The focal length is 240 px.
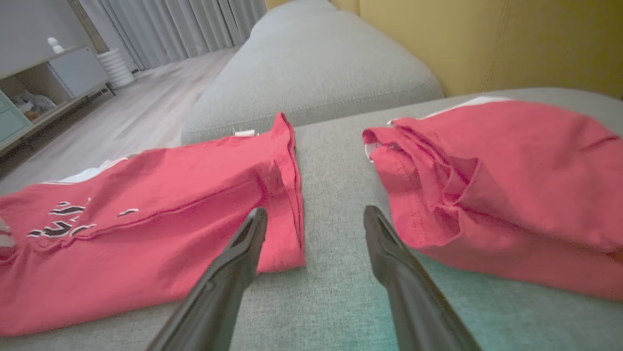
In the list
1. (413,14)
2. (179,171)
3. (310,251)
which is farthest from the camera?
(413,14)

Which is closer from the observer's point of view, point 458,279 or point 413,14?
point 458,279

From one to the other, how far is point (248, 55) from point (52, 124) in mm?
2617

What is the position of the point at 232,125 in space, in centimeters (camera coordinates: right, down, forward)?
(-15.3, -13.4, 46.3)

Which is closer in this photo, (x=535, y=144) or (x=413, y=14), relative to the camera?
(x=535, y=144)

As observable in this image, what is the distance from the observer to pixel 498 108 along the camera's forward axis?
0.612 ft

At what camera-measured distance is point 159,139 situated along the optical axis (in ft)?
4.366

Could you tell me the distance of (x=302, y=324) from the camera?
0.410 feet

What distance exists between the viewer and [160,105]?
1.791 m

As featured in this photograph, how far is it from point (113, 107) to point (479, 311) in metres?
2.827

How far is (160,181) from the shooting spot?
25.7 cm

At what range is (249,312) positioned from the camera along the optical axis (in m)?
0.134

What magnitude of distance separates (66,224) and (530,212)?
361 millimetres

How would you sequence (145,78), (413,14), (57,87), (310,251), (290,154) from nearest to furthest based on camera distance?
(310,251) → (290,154) → (413,14) → (57,87) → (145,78)

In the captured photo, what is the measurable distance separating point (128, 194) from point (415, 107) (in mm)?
350

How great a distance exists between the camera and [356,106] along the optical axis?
1.443 feet

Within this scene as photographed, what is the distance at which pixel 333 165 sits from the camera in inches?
8.77

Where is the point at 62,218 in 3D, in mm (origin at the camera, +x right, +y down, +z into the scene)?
(-249, 24, 229)

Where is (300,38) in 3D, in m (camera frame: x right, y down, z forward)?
(-0.035, -0.480, 0.731)

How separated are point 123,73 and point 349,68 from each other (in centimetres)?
315.9

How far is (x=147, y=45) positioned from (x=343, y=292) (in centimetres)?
408.4

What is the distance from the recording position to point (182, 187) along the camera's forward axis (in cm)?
23.2

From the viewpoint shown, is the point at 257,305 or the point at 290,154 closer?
the point at 257,305
